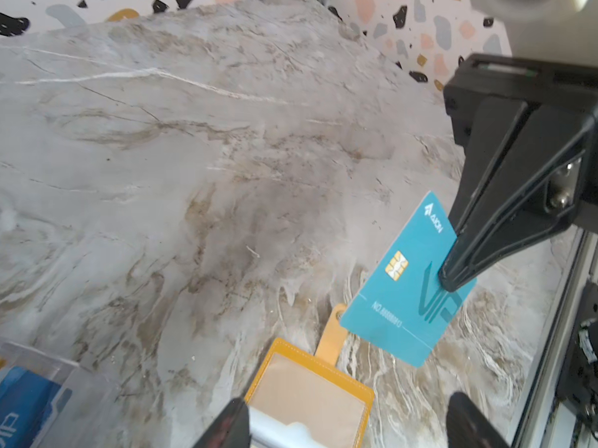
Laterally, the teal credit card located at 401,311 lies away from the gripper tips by 2.3 cm to the right.
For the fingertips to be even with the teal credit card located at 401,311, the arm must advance 4.5 cm.
